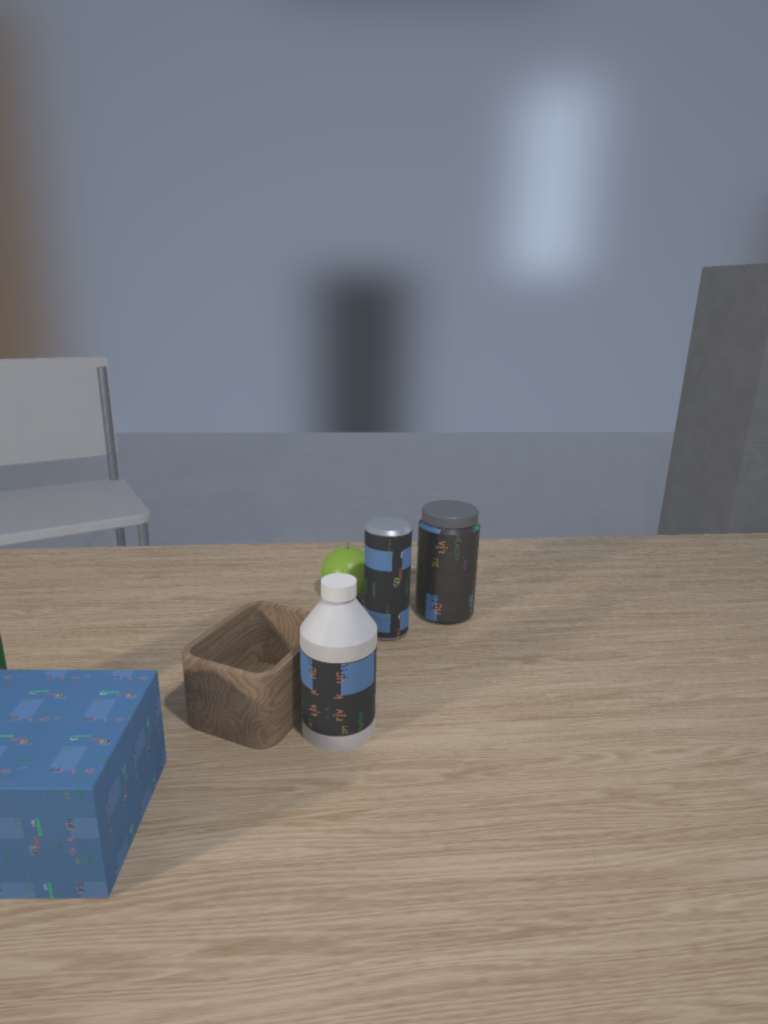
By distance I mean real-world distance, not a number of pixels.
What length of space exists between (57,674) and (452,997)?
357mm

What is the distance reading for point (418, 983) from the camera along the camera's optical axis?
0.374 meters

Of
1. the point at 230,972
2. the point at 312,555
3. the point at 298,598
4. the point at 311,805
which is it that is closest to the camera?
the point at 230,972

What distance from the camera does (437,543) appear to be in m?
0.745

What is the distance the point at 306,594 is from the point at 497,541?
0.353m

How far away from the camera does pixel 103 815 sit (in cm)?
41.0

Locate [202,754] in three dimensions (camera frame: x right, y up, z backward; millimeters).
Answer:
(-155, -207, -553)

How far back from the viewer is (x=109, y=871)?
1.383ft

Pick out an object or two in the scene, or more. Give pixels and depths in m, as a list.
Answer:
- can (388, 575): 0.711 m
- bottle (338, 668): 0.535 m

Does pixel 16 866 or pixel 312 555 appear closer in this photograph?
pixel 16 866

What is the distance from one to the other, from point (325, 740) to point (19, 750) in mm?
236

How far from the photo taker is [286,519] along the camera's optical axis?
10.342ft

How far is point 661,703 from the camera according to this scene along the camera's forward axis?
0.639m

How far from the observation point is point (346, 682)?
0.541 metres

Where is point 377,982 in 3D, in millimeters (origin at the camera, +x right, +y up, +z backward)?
(-4, -271, -374)

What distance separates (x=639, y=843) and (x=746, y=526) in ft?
5.223

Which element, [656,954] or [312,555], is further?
[312,555]

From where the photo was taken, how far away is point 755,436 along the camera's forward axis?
1732mm
